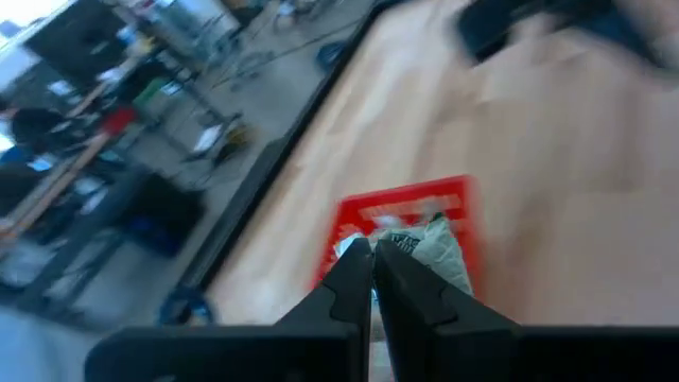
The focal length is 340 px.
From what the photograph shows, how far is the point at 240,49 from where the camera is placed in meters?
3.783

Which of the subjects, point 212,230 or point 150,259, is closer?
point 212,230

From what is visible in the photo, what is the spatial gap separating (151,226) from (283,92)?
1670 millimetres

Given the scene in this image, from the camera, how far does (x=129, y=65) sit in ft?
9.937

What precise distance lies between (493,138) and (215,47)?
3.916m

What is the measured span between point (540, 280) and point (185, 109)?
3909mm

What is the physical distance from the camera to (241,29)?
377.6 cm

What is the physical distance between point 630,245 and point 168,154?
370.5 cm

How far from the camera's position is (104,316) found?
2584 mm

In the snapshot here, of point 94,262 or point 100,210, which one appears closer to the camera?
point 100,210

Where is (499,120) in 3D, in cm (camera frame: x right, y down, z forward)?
(14.7, -6.9, 32.1)

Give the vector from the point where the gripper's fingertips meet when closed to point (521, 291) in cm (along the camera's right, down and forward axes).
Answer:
(10.5, 4.3, 11.0)

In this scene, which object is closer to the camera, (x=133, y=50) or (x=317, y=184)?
(x=317, y=184)

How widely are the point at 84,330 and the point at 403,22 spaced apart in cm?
315.6

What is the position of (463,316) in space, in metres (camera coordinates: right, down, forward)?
(0.021, 0.022, 0.060)

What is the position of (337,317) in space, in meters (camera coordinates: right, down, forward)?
(-0.001, 0.022, 0.060)

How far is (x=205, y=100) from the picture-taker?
3.591 m

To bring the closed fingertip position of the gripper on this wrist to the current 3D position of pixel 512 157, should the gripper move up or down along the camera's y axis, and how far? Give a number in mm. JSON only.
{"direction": "up", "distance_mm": 50}

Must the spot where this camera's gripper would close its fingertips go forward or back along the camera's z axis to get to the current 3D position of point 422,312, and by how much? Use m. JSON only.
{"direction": "back", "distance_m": 0.047}

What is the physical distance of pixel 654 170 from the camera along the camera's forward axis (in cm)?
21.7

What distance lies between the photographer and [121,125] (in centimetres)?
296.3

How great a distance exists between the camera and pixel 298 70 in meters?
3.398

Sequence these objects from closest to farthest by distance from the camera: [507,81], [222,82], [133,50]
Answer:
[507,81] < [133,50] < [222,82]

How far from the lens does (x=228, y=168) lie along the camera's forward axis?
294.7 cm

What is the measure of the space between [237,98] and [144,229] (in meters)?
2.018

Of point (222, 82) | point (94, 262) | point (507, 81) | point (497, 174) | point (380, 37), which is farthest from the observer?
point (222, 82)

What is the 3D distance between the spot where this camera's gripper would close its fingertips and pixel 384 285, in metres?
0.021
